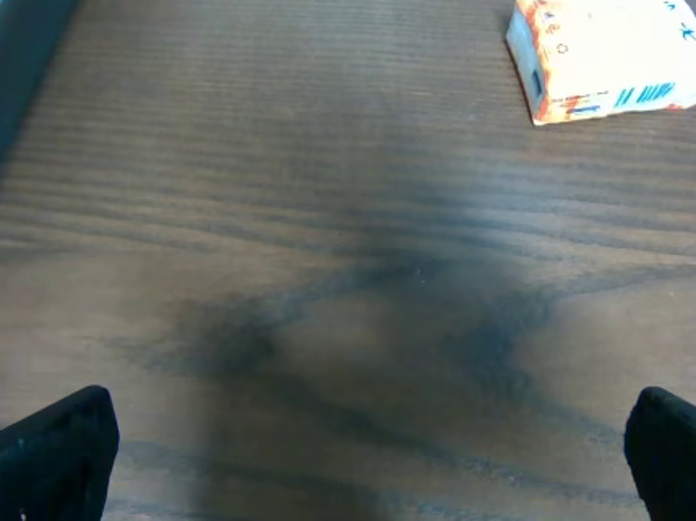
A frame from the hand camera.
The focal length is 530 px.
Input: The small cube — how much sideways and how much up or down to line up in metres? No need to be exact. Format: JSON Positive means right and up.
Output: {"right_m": 0.10, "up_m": 0.04}
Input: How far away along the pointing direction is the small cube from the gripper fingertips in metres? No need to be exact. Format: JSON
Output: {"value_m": 0.15}
